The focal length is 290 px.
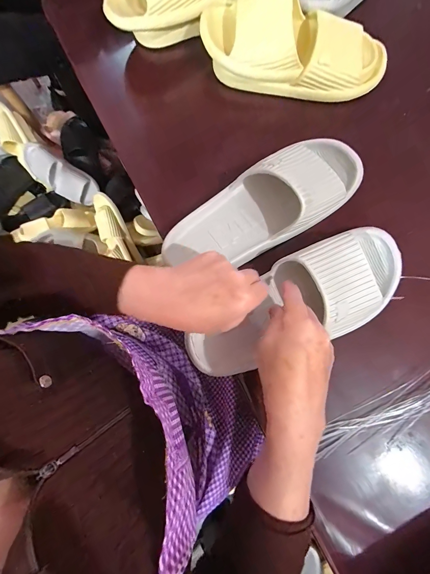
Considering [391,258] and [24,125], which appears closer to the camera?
[391,258]

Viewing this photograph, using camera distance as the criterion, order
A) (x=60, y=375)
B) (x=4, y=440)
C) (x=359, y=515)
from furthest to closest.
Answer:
(x=359, y=515) → (x=60, y=375) → (x=4, y=440)

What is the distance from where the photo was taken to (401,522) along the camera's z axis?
33.6 centimetres

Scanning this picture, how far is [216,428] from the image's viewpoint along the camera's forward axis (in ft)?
1.692

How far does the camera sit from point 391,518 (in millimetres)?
341

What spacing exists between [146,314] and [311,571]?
3.463 ft

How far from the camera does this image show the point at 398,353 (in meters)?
0.371

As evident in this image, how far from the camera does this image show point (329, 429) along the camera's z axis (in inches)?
13.90

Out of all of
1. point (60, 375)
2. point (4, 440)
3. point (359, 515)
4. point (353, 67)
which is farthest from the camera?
point (353, 67)

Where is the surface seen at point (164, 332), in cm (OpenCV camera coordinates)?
(-9.0, 8.1, 52.5)

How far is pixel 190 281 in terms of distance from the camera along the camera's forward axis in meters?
0.279

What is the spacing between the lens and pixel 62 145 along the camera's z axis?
1021 millimetres

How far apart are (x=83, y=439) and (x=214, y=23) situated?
0.528 metres

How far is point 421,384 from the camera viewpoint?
1.173 feet

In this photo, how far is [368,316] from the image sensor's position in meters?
0.361

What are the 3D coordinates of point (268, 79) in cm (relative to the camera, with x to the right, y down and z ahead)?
(7.7, -29.7, 42.1)

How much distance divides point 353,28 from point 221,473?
68.9 cm

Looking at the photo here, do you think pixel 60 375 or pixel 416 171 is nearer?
pixel 60 375

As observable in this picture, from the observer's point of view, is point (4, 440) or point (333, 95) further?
point (333, 95)

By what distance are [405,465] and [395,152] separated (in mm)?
441

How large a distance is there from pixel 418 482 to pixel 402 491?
0.070ft

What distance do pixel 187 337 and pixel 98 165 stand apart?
973mm

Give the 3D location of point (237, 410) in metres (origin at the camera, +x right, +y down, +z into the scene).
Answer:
(0.039, 0.216, 0.517)
